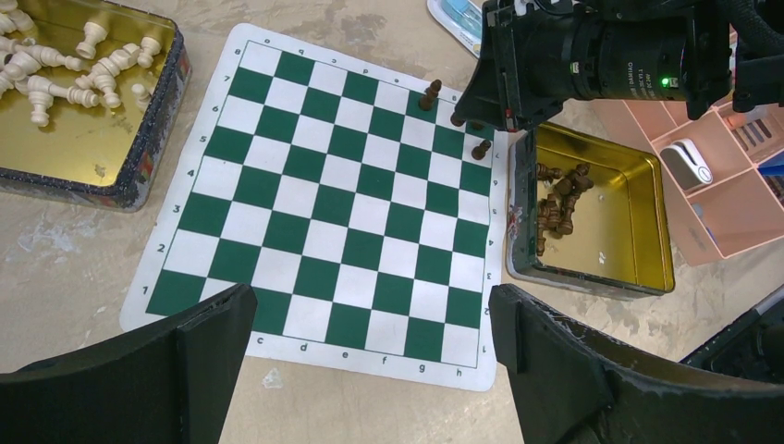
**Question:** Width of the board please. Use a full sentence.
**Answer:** Measured across, the board comes to 33.3 cm.

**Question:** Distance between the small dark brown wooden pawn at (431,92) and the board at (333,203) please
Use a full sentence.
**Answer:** The board at (333,203) lies at a distance from the small dark brown wooden pawn at (431,92) of about 16.5 cm.

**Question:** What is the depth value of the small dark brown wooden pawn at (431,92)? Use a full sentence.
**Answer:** The estimated depth of the small dark brown wooden pawn at (431,92) from the camera is 43.6 cm.

